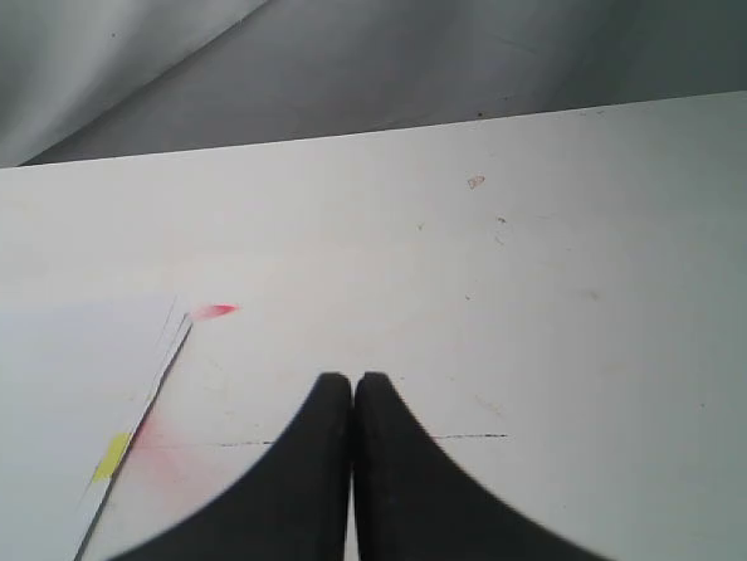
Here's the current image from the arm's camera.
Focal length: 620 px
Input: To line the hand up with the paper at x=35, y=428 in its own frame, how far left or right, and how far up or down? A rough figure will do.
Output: Move the gripper 18 centimeters to the left and 14 centimeters down.
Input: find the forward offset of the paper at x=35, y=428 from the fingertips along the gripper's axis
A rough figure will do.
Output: Something like 22 centimeters.
